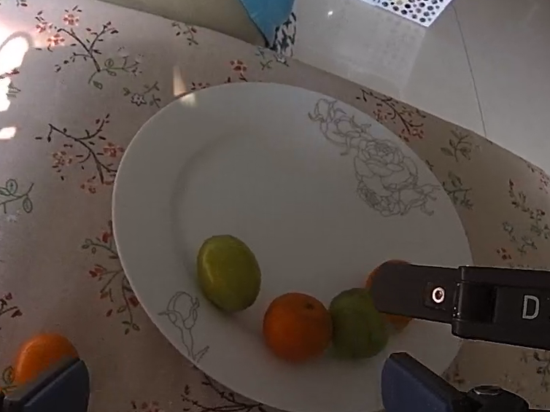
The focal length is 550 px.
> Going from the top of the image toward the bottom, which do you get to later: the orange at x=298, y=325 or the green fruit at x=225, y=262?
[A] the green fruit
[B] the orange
B
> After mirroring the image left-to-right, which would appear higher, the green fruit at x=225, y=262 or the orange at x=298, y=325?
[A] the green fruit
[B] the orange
A
